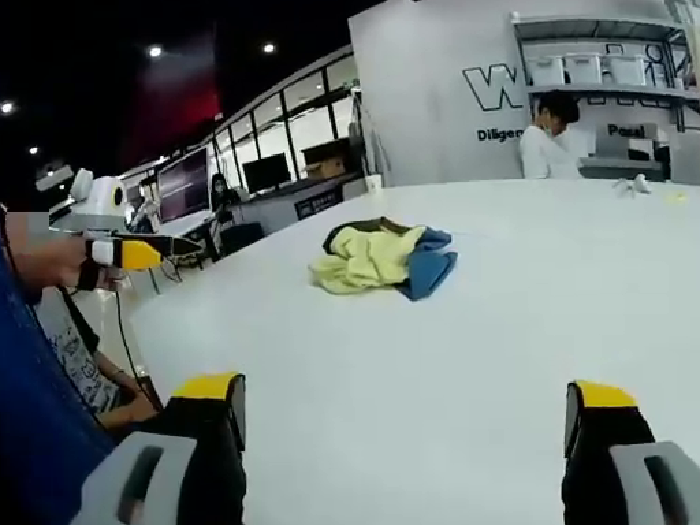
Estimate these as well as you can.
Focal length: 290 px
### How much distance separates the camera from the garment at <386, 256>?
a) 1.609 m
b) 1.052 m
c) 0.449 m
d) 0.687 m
c

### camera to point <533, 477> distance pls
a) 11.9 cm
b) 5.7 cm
a

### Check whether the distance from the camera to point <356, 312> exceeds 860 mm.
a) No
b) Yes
a

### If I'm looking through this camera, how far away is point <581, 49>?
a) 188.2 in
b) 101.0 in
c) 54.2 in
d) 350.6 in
c

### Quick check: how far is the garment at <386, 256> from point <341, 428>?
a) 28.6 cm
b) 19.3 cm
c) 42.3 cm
a

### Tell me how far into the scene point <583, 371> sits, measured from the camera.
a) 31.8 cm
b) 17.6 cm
b

